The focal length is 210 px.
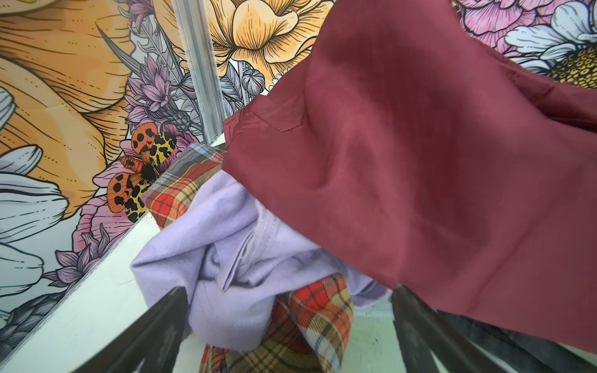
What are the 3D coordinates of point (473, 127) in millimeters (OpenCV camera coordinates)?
(67, -21, 84)

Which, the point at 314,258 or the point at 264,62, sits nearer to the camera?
the point at 314,258

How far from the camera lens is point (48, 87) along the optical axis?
0.200m

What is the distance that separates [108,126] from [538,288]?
1.318 feet

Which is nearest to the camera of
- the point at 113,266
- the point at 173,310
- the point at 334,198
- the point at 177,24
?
the point at 173,310

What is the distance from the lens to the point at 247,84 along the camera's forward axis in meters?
0.436

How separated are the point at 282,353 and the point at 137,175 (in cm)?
32.4

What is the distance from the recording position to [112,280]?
212 mm

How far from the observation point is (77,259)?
252 millimetres

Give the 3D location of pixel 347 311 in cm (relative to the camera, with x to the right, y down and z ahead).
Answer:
(2.8, 6.7, 12.5)

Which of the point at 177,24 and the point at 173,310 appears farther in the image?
the point at 177,24

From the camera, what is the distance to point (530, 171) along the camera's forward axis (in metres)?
0.078

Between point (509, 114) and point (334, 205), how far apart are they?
2.90 inches

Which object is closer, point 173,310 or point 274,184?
point 173,310

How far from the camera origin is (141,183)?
32.5cm

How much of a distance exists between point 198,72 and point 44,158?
277 mm

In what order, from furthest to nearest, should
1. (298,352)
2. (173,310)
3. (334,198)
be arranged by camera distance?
1. (298,352)
2. (334,198)
3. (173,310)

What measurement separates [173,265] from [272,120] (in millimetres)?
120

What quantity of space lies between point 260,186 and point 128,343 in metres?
0.080

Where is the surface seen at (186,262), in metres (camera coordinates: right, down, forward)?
(-0.075, 0.047, 0.139)

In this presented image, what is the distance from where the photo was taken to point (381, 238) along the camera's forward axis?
107mm

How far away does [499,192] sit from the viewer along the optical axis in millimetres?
84

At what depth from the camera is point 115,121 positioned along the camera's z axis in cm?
27.1
